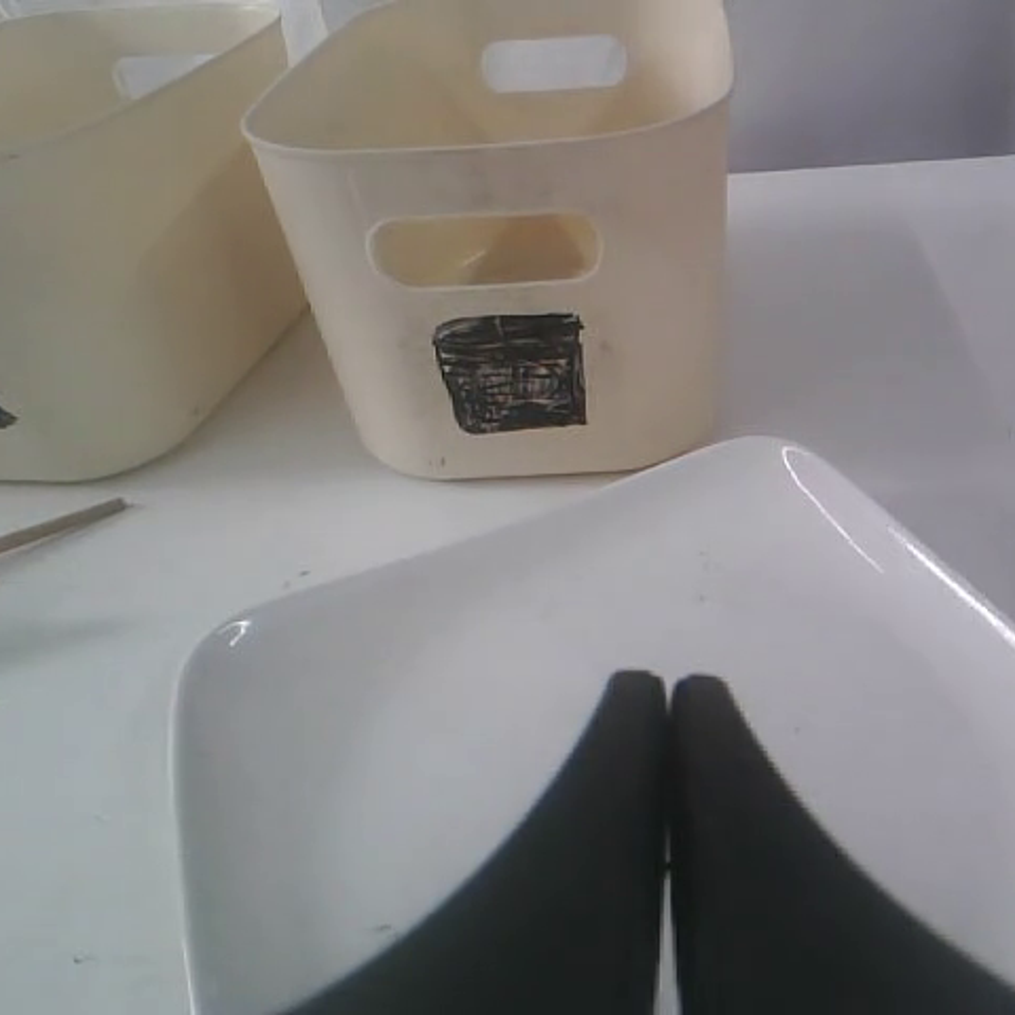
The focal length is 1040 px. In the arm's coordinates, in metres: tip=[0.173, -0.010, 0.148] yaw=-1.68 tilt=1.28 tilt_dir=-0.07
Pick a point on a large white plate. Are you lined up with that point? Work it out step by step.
Large white plate: at (415, 700)
Spot straight below the gripper: below the picture
Gap right in the picture ~ -0.091 m
Gap up in the picture ~ 0.142 m
Picture right, in the arm's axes = (cos(yaw), sin(yaw)) = (cos(-1.68), sin(-1.68)) = (-0.109, -0.994)
Picture up, in the arm's axes = (-sin(yaw), cos(yaw)) = (0.994, -0.109)
Move = gap right * picture right + gap up * picture up = -0.091 * (-0.109, -0.994) + 0.142 * (0.994, -0.109) = (0.151, 0.075) m
Target = tip + move = (0.173, -0.010) + (0.151, 0.075) = (0.324, 0.065) m
Distance to move = sqrt(0.151**2 + 0.075**2) = 0.169 m
Lined up (within 0.02 m)? 0.169 >= 0.02, so no
